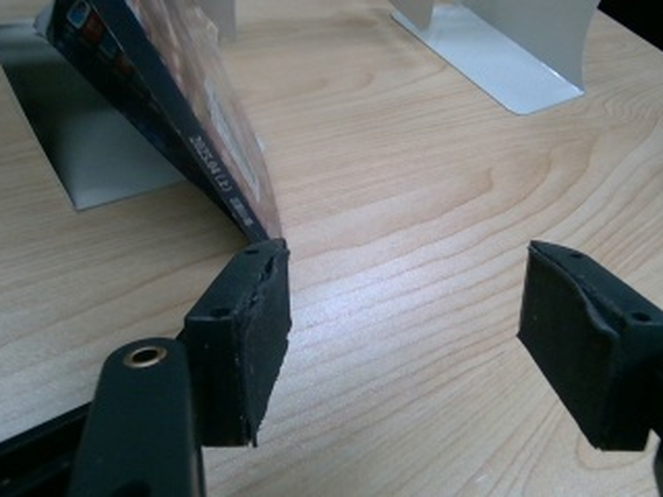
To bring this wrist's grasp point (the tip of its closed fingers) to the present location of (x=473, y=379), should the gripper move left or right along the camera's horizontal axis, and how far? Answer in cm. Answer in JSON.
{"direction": "right", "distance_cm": 3.3}

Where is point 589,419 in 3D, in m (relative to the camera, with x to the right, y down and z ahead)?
(0.044, 0.029, 0.074)

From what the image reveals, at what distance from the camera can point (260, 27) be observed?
11.21 inches

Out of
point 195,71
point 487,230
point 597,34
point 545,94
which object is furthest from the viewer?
point 597,34

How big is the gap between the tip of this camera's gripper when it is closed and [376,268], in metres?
0.070

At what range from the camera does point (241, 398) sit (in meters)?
0.073

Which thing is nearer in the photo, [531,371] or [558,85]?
[531,371]

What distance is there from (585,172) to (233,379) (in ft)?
0.866

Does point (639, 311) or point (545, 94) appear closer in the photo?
point (639, 311)

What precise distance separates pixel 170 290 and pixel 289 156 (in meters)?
0.088

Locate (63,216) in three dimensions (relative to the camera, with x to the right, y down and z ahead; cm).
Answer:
(-9.7, -1.2, 16.9)

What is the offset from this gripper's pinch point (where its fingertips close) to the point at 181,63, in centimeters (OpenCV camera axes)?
(-5.6, -5.4, 0.5)

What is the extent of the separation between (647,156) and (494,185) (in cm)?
14.4

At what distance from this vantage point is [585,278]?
0.079 meters

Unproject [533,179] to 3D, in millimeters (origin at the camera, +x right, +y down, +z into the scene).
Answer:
(115, -39, 247)

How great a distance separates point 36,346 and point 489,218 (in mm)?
189

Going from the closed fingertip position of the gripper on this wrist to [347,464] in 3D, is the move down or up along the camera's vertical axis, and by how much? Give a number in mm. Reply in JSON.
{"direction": "down", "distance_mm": 58}

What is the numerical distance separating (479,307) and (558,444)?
0.184 feet

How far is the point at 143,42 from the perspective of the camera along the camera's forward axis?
3.69 inches

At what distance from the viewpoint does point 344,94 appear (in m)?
0.256

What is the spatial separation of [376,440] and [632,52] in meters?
0.447

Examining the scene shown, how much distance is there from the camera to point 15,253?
15.6 centimetres

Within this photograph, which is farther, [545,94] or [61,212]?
[545,94]

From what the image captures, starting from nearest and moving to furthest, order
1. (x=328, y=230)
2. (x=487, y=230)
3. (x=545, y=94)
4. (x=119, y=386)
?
(x=119, y=386)
(x=328, y=230)
(x=487, y=230)
(x=545, y=94)

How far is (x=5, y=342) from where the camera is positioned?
13.7 centimetres

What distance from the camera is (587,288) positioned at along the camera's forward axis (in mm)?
77

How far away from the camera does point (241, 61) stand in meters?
0.256
